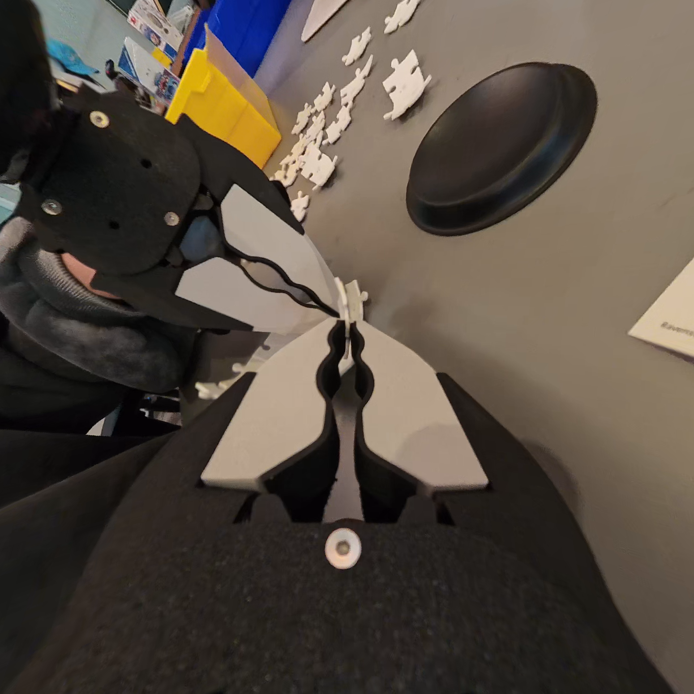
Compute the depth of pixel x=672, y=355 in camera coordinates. about 8.8 centimeters
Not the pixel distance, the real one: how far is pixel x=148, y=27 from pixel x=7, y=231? about 192.5 centimeters
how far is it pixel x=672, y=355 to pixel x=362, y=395 about 9.6 centimeters
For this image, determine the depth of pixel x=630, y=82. about 11.7 centimeters
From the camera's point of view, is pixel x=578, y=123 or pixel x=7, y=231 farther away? pixel x=7, y=231
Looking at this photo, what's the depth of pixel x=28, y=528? about 20.6 centimeters
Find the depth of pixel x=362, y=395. about 10.6 centimeters
